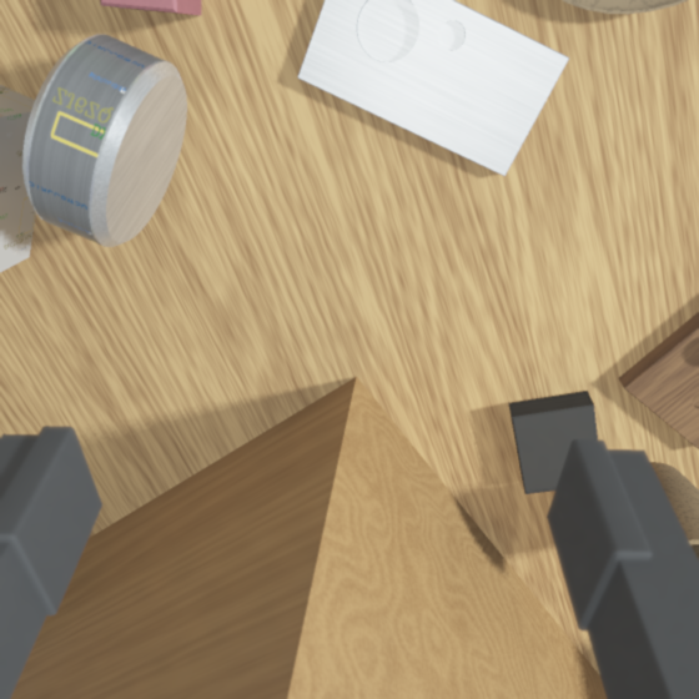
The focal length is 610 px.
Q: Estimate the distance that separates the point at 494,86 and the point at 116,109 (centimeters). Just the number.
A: 16.2
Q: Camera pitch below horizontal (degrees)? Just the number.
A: 63
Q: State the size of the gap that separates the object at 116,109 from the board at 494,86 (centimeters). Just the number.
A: 5.1
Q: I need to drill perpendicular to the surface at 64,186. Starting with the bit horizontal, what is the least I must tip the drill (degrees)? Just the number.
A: 78
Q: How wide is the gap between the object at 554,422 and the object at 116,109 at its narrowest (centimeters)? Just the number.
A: 21.9
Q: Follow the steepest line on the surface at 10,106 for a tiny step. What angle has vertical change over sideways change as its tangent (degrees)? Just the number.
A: 90
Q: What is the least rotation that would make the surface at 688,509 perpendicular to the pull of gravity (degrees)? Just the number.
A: 86
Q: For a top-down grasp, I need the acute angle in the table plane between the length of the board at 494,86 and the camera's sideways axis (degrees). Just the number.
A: 23
